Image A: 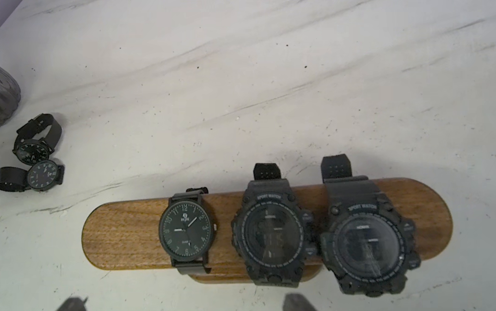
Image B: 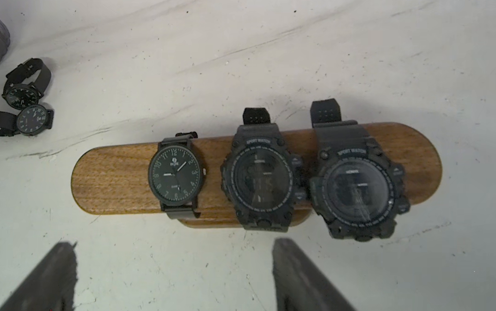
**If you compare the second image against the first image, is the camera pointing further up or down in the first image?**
Up

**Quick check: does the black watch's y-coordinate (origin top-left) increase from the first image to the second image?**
No

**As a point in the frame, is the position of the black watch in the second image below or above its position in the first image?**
Above

